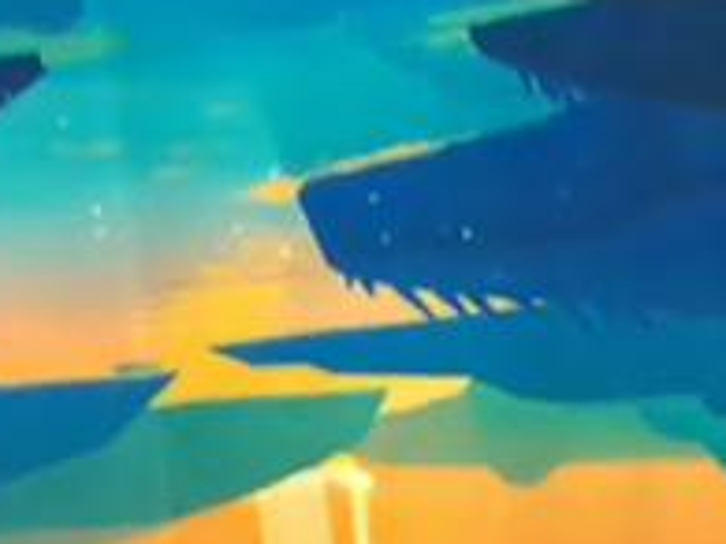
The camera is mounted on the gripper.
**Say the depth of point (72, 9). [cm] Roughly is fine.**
Its depth is about 30 cm.

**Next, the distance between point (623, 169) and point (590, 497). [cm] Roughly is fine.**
approx 6 cm

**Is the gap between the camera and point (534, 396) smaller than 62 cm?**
yes

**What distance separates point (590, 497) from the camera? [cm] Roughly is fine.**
It's roughly 30 cm from the lens.

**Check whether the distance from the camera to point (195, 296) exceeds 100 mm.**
yes

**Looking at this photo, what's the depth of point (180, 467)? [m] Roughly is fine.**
It's 0.30 m away.

